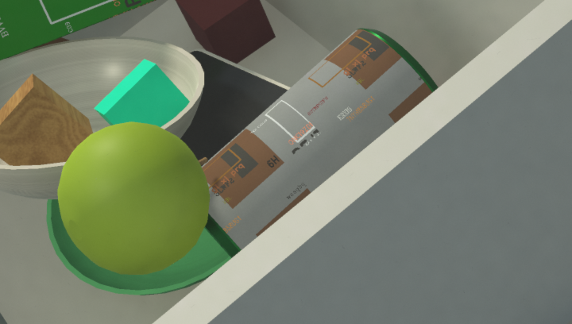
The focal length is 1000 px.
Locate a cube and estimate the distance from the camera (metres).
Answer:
(36, 127), 0.489 metres

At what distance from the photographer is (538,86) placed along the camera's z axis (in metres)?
0.370

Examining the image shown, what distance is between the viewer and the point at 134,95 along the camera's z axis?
0.516 m

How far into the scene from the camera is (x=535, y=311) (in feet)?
1.609

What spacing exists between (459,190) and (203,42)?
0.352 metres

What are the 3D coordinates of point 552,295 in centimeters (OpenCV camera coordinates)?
(13.1, 6.6, 49.2)

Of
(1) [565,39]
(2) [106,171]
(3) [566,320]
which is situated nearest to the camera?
(1) [565,39]

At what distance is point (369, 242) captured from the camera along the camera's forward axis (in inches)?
14.19

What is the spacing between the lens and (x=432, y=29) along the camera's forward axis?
508 millimetres

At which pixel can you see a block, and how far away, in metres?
[143,98], 0.518 metres

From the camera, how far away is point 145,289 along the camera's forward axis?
57.9 cm

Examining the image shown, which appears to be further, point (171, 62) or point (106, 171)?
point (171, 62)

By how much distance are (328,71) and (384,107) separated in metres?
0.032

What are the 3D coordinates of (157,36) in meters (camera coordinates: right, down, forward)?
(-0.094, -0.091, 0.733)

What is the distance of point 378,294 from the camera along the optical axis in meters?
0.386

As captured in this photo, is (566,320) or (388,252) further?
(566,320)

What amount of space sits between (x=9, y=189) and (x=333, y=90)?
0.532 feet

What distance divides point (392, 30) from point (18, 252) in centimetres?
28.5

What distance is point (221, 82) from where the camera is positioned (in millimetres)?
578
